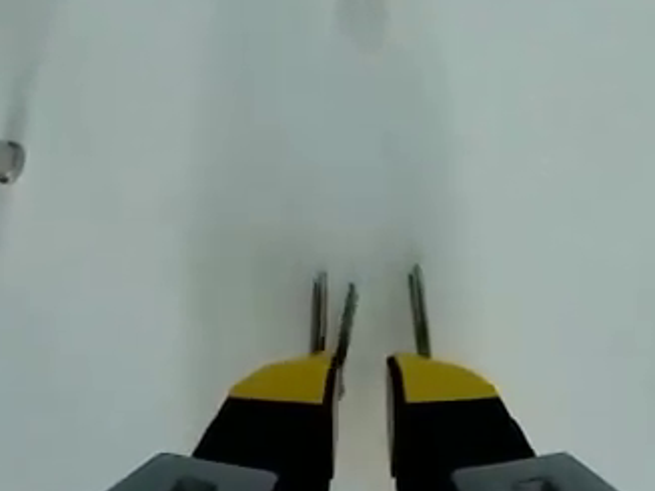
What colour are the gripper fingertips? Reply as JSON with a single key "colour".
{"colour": "yellow"}

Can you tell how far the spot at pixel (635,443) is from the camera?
Roughly 125 mm

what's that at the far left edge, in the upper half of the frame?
It's a small, shiny, rounded object that's partly cut off by the edge of the picture.

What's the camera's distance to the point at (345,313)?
Roughly 134 mm

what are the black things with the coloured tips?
They're the two fingers of the gripper.

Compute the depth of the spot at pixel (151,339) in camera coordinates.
Roughly 135 mm

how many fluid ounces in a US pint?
16 US fluid ounces

